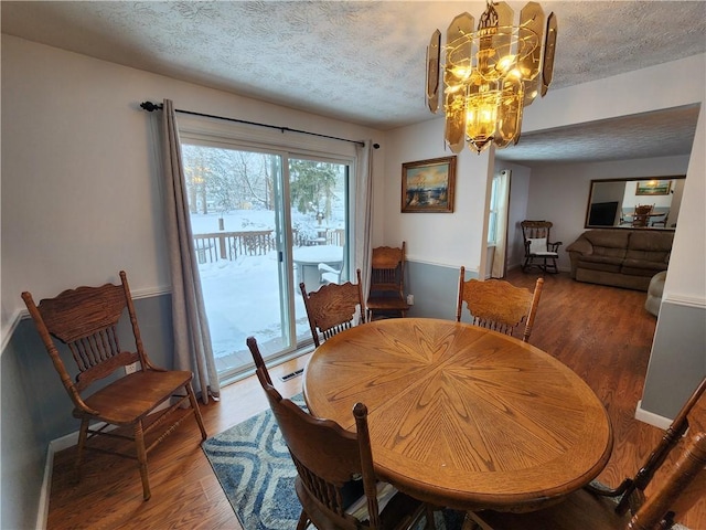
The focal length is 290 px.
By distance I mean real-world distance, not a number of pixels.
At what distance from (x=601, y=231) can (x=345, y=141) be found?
5682 mm

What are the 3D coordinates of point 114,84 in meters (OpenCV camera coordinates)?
(-1.46, -1.10, 1.81)

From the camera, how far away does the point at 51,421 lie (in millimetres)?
1786

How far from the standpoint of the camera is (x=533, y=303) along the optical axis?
1690 millimetres

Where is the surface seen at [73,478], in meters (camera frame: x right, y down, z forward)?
(-1.52, 1.16, 1.60)

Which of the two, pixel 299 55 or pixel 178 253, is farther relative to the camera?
pixel 178 253

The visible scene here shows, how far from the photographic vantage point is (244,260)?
2602mm

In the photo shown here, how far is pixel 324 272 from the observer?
3254 mm

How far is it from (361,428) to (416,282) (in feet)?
9.27

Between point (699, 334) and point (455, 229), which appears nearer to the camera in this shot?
point (699, 334)

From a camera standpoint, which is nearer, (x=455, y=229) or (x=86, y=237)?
(x=86, y=237)

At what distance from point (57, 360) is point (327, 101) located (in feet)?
7.98

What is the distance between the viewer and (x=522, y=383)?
1.17 metres

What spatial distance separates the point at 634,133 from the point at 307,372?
181 inches

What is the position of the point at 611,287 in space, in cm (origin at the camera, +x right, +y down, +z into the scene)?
(466, 41, 530)

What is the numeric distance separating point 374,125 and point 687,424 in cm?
314

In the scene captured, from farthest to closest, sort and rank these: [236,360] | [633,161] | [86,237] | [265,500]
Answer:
1. [633,161]
2. [236,360]
3. [86,237]
4. [265,500]

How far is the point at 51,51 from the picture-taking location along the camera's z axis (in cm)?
161

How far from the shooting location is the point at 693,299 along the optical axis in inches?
71.4

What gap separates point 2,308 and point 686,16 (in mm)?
3506

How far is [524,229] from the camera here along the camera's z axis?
6527 mm

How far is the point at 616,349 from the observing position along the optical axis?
118 inches

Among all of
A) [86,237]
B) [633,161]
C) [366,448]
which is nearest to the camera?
[366,448]
